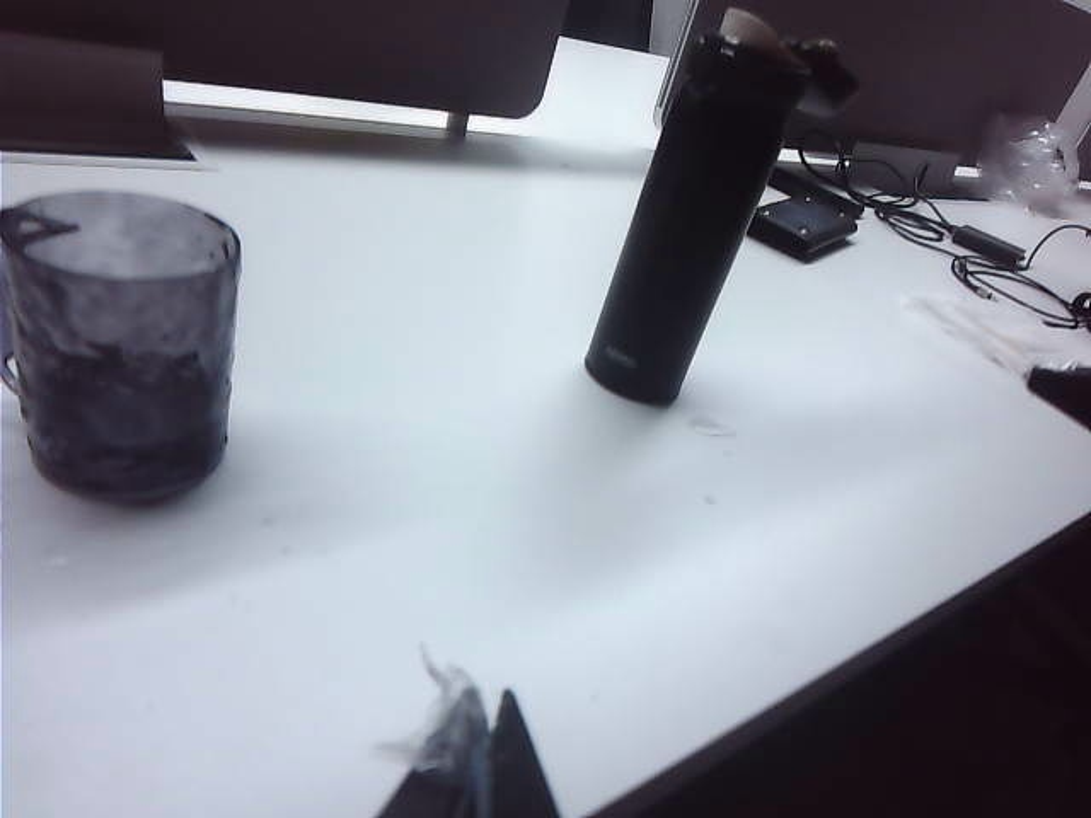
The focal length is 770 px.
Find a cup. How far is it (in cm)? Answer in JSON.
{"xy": [120, 341], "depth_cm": 26.3}
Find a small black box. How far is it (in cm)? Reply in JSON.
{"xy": [802, 224], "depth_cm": 84.9}
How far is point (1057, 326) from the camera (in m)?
0.871
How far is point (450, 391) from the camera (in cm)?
43.1
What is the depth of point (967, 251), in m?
1.072
